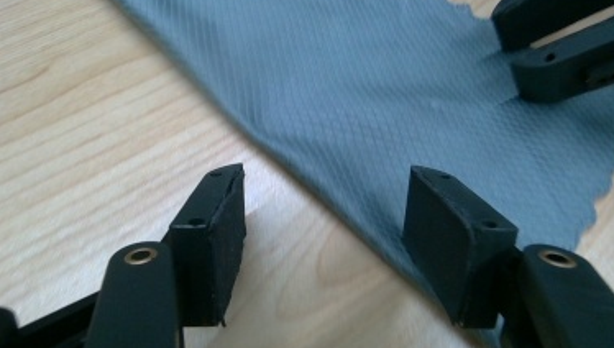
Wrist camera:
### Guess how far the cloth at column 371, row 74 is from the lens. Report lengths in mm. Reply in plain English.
The estimated depth of the cloth at column 371, row 74 from the camera is 141 mm.

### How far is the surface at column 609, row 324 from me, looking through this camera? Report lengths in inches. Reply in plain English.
Seen from the camera, the surface at column 609, row 324 lies at a depth of 2.0 in.

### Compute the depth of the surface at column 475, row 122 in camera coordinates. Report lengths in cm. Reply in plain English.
The distance between the lens and the surface at column 475, row 122 is 13.4 cm.

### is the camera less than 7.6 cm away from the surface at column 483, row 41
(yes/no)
No

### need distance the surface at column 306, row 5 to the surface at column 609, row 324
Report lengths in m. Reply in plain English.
In the real scene, the surface at column 306, row 5 and the surface at column 609, row 324 are separated by 0.152 m, point to point.

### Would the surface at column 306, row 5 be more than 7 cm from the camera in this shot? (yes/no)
Yes

